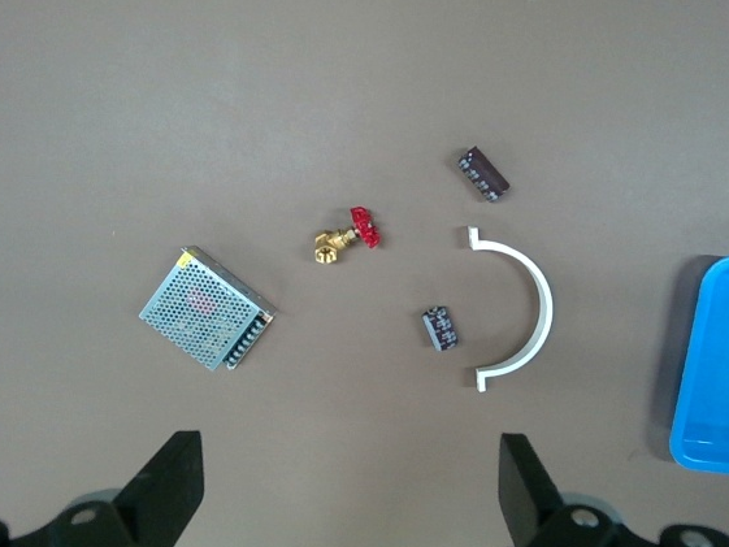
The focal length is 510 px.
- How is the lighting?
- The lighting is soft and even, with gentle shadows beside the objects.
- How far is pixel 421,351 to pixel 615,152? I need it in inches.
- ~12.9 inches
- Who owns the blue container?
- Can't tell from the photo.
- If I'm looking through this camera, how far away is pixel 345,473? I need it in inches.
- ~25.6 inches
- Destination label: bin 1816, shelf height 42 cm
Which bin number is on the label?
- Bin 1816
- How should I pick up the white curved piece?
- Grip it gently across its narrow width.
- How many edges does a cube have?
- 12 edges
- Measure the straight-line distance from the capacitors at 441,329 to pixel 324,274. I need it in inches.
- ~6.1 inches
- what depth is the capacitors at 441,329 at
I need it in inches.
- ~23.2 inches
